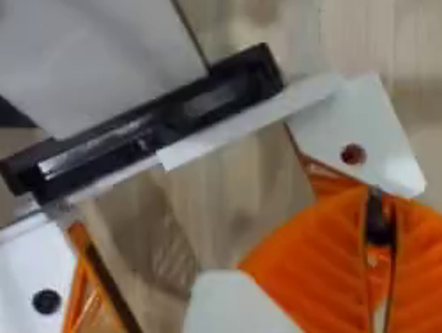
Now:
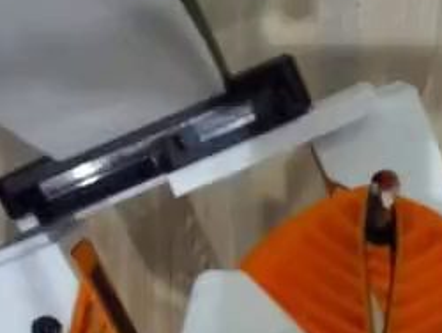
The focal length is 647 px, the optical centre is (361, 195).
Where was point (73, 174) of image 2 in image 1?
[69, 155]
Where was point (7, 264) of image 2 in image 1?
[9, 242]
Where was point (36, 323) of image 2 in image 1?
[37, 296]
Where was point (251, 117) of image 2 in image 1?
[232, 97]
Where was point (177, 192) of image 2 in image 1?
[167, 167]
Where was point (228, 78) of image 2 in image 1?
[209, 65]
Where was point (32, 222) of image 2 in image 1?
[31, 202]
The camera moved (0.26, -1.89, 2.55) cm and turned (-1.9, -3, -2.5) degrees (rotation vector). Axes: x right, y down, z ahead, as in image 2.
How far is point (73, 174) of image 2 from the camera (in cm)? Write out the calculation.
In image 1: (69, 155)
Lens distortion: small
Corrected for the turn = (69, 155) rotated by (1.9, 3, 2.5) degrees = (111, 123)
Shift in y = 123 − 174 = -51 px
Pixels from centre = 123 − 195 = -72 px
Depth = (focal length × move down − pixels from centre × move ahead) ÷ shift = (647 × (-1.89) − (-72) × 2.55) ÷ (-51) = (-1222.83 − (-183.6)) ÷ (-51) = -1039.23 ÷ (-51) = 20.4 cm
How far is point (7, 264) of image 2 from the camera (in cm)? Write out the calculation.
In image 1: (9, 242)
Lens distortion: small
Corrected for the turn = (9, 242) rotated by (1.9, 3, 2.5) degrees = (51, 205)
Shift in y = 205 − 264 = -59 px
Pixels from centre = 205 − 195 = 10 px
Depth = (focal length × move down − pixels from centre × move ahead) ÷ shift = (647 × (-1.89) − 10 × 2.55) ÷ (-59) = (-1222.83 − 25.5) ÷ (-59) = -1248.33 ÷ (-59) = 21.2 cm
